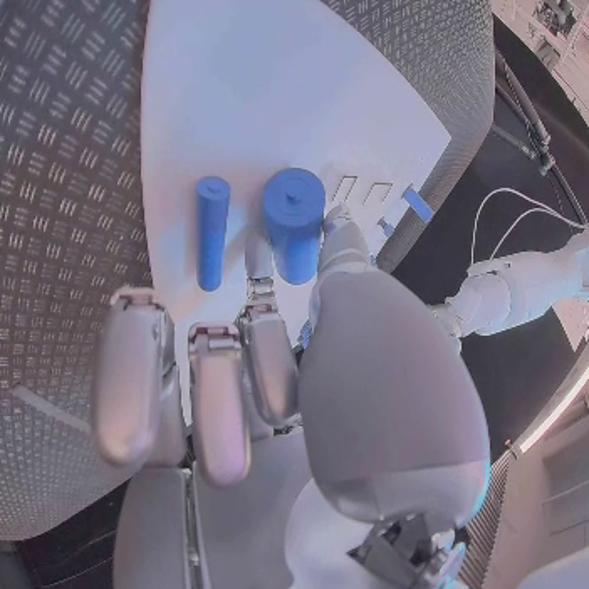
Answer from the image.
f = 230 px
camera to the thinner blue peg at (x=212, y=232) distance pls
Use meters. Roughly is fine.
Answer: That's 0.09 m.
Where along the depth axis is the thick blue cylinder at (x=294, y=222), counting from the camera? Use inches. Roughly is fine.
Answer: About 4 in from the camera.
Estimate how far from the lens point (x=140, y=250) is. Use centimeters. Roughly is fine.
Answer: Roughly 9 cm.
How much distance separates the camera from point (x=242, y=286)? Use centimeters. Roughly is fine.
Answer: Point (x=242, y=286) sits about 17 cm away.
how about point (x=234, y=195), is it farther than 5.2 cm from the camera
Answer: Yes.
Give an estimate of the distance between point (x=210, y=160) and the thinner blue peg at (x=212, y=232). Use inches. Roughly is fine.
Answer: 1 in
